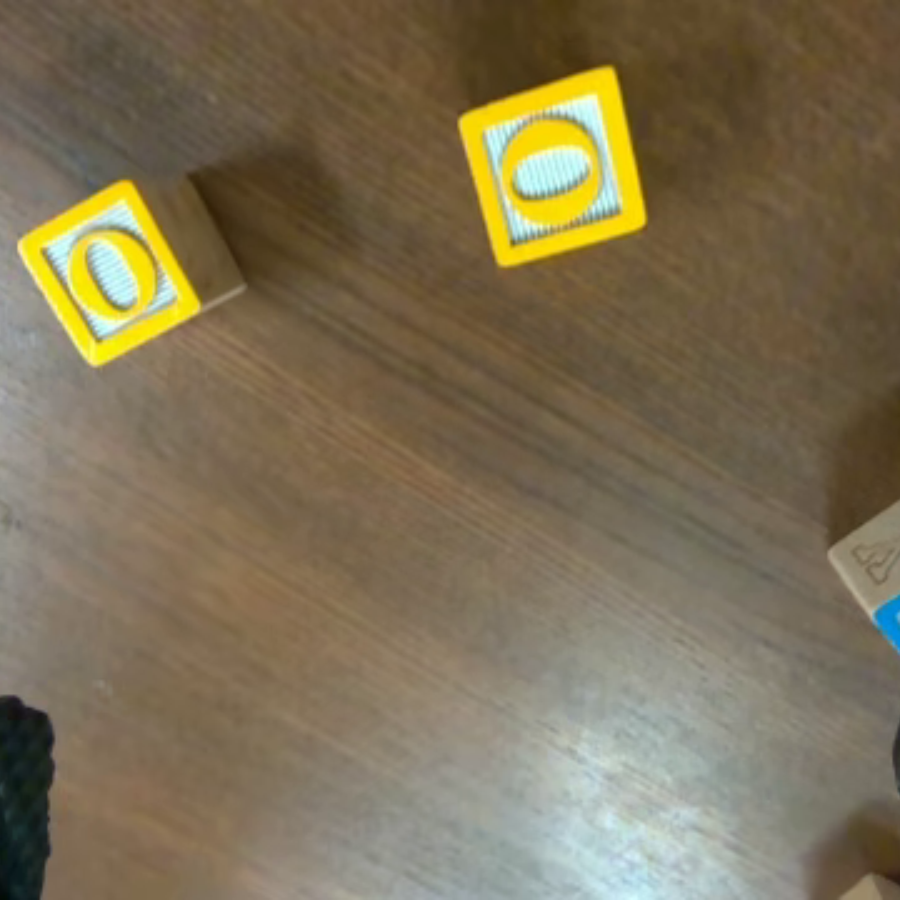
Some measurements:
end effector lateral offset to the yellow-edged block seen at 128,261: 2.6 in to the left
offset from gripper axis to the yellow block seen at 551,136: 0.8 in to the right, 2.3 in up
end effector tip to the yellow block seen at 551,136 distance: 4.4 in
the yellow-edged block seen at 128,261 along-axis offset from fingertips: 3.8 in
